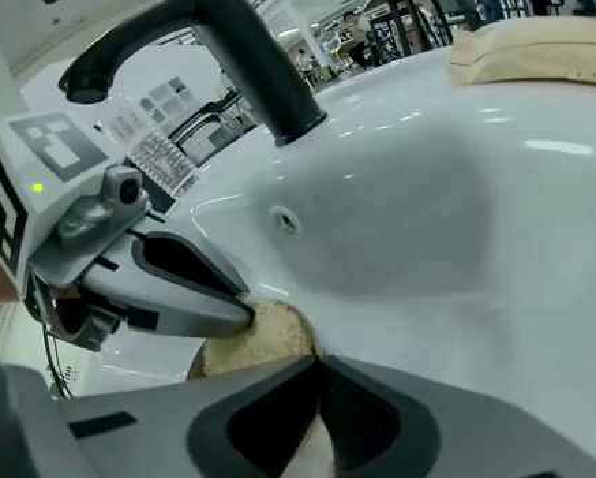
The range from the camera to the surface at (269, 96) is thirteen centimetres.
In this image, the depth of the surface at (197, 299) is roughly thirteen centimetres.
The surface at (213, 114) has a depth from the camera of eighty-four centimetres.
